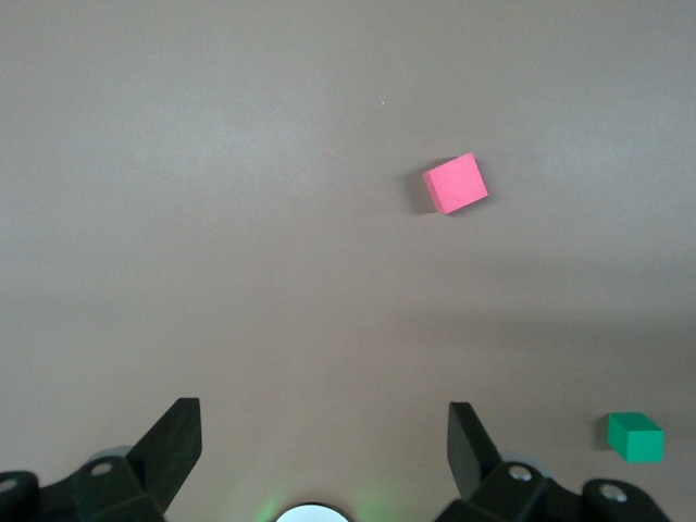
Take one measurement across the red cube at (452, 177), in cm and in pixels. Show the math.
Physical size ≈ 6.2 cm
Opposite edges: (446, 161), (465, 206)
Size in pixels = √((465 − 446)² + (206 − 161)²) = 49 px
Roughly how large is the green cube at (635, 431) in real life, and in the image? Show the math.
Physical size ≈ 7.2 cm
Opposite edges: (635, 412), (635, 462)
Size in pixels = 462 − 412 = 50 px
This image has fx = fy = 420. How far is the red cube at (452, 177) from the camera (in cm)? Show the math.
Depth = focal length × physical size / size in pixels = 420 × 6.2 / 49 = 53.1 cm
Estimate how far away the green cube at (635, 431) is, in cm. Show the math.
Depth = focal length × physical size / size in pixels = 420 × 7.2 / 50 = 60.5 cm
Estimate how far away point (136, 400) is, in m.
0.67
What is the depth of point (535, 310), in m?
0.62
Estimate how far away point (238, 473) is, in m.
0.69
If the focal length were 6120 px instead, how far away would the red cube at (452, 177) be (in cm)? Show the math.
Depth = focal length × physical size / size in pixels = 6120 × 6.2 / 49 = 774.4 cm
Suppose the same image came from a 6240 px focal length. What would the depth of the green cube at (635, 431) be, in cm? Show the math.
Depth = focal length × physical size / size in pixels = 6240 × 7.2 / 50 = 898.6 cm
